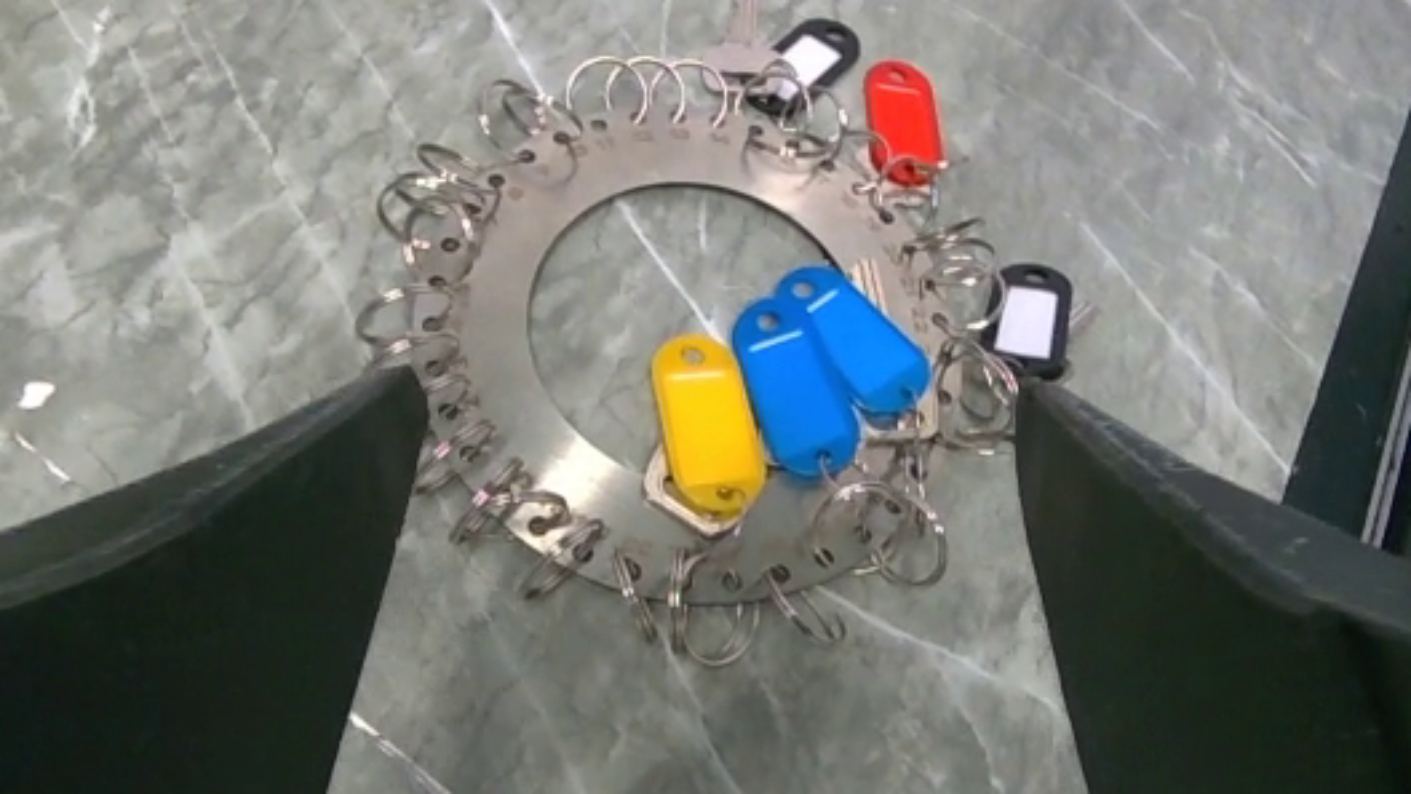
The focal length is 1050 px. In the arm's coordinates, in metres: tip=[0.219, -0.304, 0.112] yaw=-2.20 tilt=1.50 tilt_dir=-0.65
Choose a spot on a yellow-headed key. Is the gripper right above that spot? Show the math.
Yellow-headed key: pixel (714, 450)
Spot straight below the gripper: (616, 608)
Offset right in the picture ≈ 0.018 m
Offset up in the picture ≈ 0.035 m
Picture right, in the arm's axes = (cos(yaw), sin(yaw)) = (cos(-2.20), sin(-2.20)) = (-0.589, -0.808)
Picture up, in the arm's axes = (-sin(yaw), cos(yaw)) = (0.808, -0.589)
Move = offset right * picture right + offset up * picture up = 0.018 * (-0.589, -0.808) + 0.035 * (0.808, -0.589) = (0.018, -0.035) m
New position = tip + move = (0.219, -0.304) + (0.018, -0.035) = (0.237, -0.339) m
Distance to move = sqrt(0.018^2 + (-0.035)^2) = 0.039 m
Lined up (within 0.02 m)? 0.039 >= 0.02, so no
